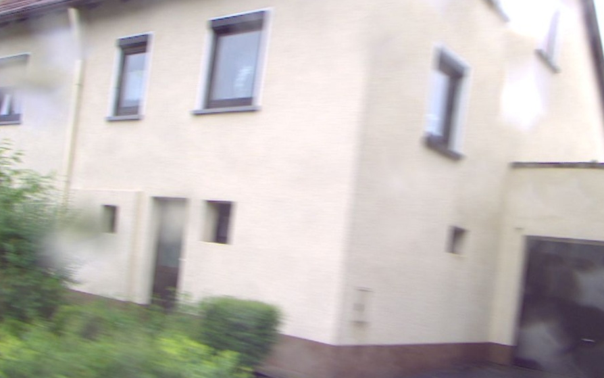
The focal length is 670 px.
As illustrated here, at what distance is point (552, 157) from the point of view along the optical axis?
1311 cm

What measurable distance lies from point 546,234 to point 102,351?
7.92 metres

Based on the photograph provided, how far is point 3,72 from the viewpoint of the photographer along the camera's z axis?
1377 cm

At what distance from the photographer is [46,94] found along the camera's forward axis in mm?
12478

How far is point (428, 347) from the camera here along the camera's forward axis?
30.5ft

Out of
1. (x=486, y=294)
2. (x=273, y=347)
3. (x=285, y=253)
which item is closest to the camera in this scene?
(x=273, y=347)

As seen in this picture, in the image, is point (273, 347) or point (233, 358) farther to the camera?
point (273, 347)

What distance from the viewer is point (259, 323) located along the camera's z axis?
656 cm

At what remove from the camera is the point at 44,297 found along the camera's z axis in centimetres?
728

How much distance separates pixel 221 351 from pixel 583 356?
6.70 m

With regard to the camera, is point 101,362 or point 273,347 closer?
point 101,362

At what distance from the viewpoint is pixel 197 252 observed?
9.37 m

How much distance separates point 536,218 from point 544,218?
0.15 m

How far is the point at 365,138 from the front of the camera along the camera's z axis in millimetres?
7949

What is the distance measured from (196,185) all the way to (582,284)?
20.8ft

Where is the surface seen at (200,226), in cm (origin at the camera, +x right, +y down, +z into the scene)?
(-141, 51, 941)

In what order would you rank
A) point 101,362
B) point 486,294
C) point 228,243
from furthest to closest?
point 486,294 > point 228,243 > point 101,362

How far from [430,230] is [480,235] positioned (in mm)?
1747

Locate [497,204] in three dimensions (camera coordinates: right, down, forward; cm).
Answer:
(329, 25, 1113)

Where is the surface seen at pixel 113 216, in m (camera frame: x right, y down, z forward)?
(-3.02, 0.43, 10.86)

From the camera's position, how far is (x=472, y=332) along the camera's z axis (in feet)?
34.7

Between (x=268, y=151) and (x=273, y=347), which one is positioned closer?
(x=273, y=347)

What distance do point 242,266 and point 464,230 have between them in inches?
139
